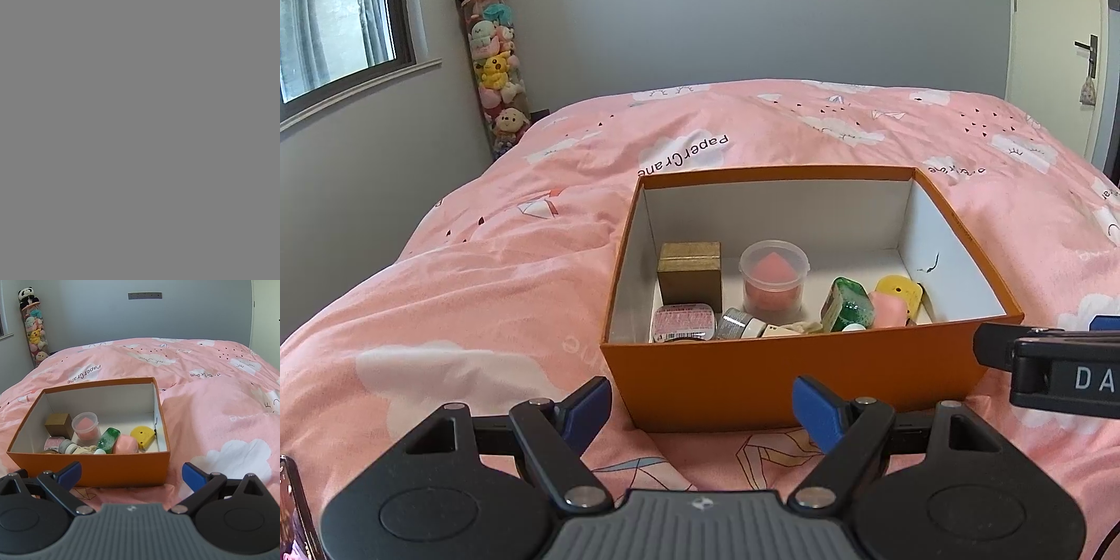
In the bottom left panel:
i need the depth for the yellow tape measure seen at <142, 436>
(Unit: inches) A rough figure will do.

Looks like 15 inches.

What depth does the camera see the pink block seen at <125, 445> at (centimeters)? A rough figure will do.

Depth: 32 centimeters.

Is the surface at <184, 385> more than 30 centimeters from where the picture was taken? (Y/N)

Y.

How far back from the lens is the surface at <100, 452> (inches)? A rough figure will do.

Looks like 11 inches.

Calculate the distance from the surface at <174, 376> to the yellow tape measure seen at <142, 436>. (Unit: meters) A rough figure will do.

About 0.35 meters.

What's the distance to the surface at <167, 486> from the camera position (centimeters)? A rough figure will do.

About 29 centimeters from the camera.

